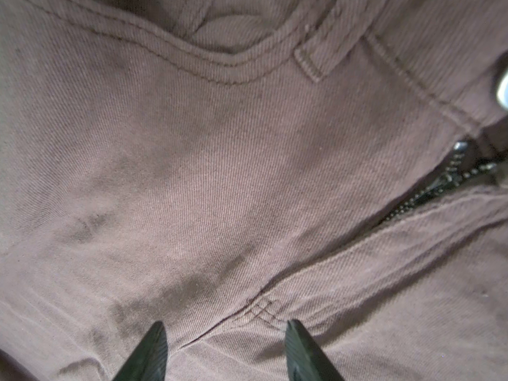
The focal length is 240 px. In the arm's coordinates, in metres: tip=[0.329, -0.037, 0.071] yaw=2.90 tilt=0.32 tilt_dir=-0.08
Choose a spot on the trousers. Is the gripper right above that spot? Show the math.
Trousers: pixel (193, 172)
Going straight down, the gripper lands at: (256, 236)
Offset right in the picture ≈ -0.037 m
Offset up in the picture ≈ 0.034 m
Picture right, in the arm's axes = (cos(yaw), sin(yaw)) = (cos(2.90), sin(2.90)) = (-0.971, 0.239)
Picture up, in the arm's axes = (-sin(yaw), cos(yaw)) = (-0.239, -0.971)
Move = offset right × picture right + offset up × picture up = -0.037 × (-0.971, 0.239) + 0.034 × (-0.239, -0.971) = (0.028, -0.042) m
Goal = tip + move = (0.329, -0.037) + (0.028, -0.042) = (0.357, -0.079) m
Distance to move = √(0.028² + (-0.042)²) = 0.050 m
Lined up (within 0.02 m)? 0.050 ≥ 0.02, so no
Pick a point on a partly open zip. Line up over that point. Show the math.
Partly open zip: pixel (450, 179)
Going straight down, the gripper lands at: (256, 236)
Offset right in the picture ≈ 0.077 m
Offset up in the picture ≈ 0.048 m
Picture right, in the arm's axes = (cos(yaw), sin(yaw)) = (cos(2.90), sin(2.90)) = (-0.971, 0.239)
Picture up, in the arm's axes = (-sin(yaw), cos(yaw)) = (-0.239, -0.971)
Move = offset right × picture right + offset up × picture up = 0.077 × (-0.971, 0.239) + 0.048 × (-0.239, -0.971) = (-0.086, -0.028) m
Goal = tip + move = (0.329, -0.037) + (-0.086, -0.028) = (0.243, -0.065) m
Distance to move = √((-0.086)² + (-0.028)²) = 0.090 m
Lined up before the move (within 0.02 m)? 0.090 ≥ 0.02, so no
